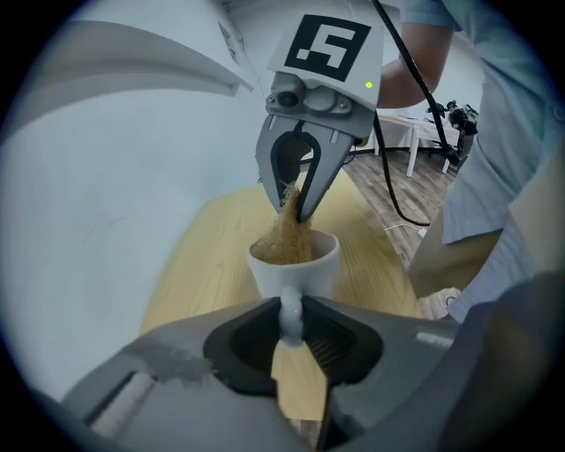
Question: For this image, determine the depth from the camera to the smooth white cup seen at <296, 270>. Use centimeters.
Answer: Its depth is about 11.6cm.

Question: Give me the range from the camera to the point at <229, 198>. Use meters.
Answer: The point at <229, 198> sits about 0.539m away.

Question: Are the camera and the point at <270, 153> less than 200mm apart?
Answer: Yes

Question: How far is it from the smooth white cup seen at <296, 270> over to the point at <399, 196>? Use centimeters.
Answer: About 202.1cm, straight-line.

